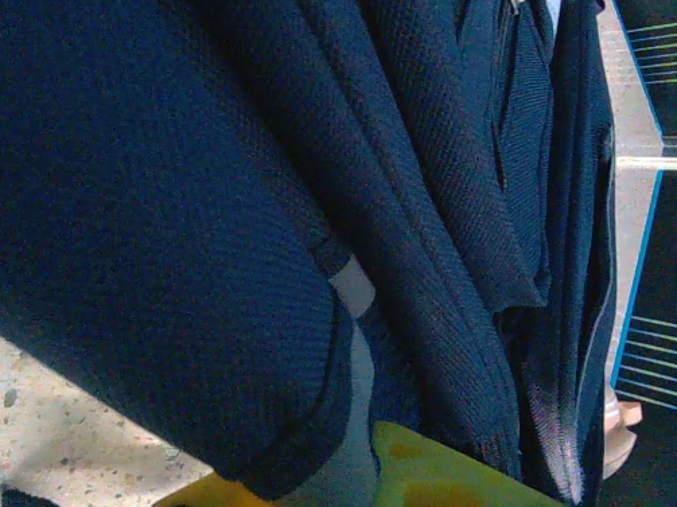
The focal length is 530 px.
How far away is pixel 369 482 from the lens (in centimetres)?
6.2

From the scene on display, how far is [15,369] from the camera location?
0.156 meters

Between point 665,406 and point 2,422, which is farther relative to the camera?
point 665,406

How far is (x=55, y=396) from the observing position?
0.165 meters

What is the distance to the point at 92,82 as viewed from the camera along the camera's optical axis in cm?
5.1

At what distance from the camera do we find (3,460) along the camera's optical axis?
0.156 meters

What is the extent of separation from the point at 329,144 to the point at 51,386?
13.0 cm

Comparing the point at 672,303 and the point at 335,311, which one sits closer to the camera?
the point at 335,311

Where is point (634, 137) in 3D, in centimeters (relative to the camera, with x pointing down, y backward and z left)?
(-13.9, -61.7, -35.6)

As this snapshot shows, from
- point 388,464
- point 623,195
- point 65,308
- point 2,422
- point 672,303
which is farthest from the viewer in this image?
point 672,303

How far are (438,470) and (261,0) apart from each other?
7.4cm

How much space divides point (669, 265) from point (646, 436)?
0.817ft

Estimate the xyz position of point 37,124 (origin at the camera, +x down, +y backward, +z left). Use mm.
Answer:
(-12, -47, 27)

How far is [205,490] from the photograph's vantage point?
68mm

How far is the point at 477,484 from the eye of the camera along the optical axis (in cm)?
6.8

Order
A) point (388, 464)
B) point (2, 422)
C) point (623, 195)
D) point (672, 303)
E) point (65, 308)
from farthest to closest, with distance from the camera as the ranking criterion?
point (672, 303) > point (623, 195) > point (2, 422) > point (388, 464) > point (65, 308)

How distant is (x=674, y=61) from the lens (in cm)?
59.7

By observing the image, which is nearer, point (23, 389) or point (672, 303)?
point (23, 389)

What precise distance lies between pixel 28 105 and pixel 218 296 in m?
0.024

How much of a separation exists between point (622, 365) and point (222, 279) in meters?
0.839

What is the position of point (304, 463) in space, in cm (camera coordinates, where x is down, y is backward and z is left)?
(2.2, -5.4, 0.3)

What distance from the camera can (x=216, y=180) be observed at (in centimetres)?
5.7
